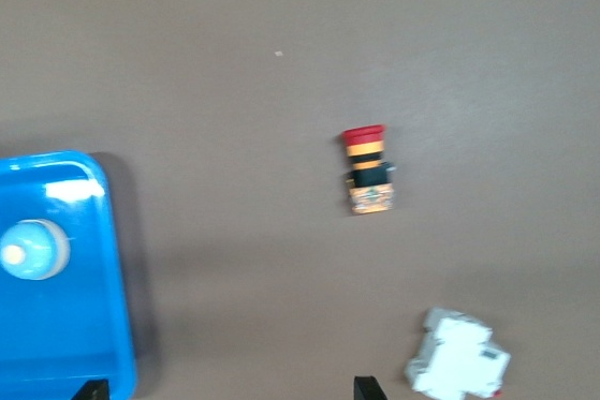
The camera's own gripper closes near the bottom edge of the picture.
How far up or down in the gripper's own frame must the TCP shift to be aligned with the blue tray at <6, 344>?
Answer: Down by 9.7 cm.
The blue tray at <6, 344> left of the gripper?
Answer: Yep.
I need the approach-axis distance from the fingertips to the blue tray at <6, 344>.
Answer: Around 28.7 cm.
